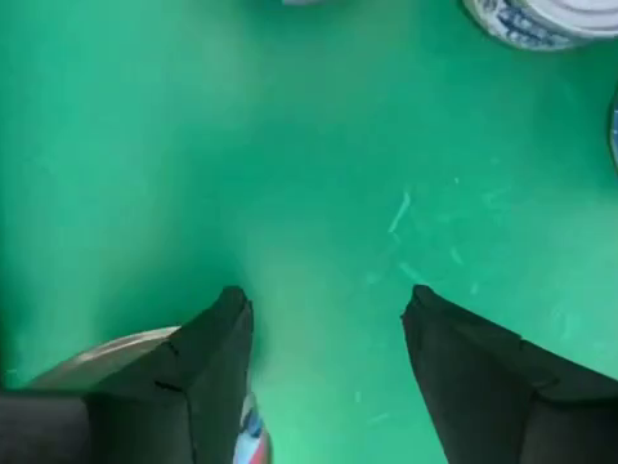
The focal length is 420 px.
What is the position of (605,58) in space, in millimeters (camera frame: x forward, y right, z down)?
(180, 124, -73)

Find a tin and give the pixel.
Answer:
(117,355)

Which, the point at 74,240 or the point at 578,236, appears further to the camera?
the point at 578,236

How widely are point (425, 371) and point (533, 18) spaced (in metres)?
0.126

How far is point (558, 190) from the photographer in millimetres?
192

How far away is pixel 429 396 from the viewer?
91mm

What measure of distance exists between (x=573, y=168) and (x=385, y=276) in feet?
0.316

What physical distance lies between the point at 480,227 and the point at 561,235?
4.0 centimetres

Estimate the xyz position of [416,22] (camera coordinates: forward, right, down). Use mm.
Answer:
(167, 42, -83)

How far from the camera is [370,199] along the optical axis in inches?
7.18

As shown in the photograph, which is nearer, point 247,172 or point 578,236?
point 247,172

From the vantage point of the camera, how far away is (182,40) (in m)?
0.158

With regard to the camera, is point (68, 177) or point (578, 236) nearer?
point (68, 177)

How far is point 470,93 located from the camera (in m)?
0.177

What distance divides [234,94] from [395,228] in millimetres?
89

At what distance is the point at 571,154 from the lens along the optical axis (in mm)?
189

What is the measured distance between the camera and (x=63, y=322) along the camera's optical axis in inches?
7.06

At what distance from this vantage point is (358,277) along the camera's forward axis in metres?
0.191
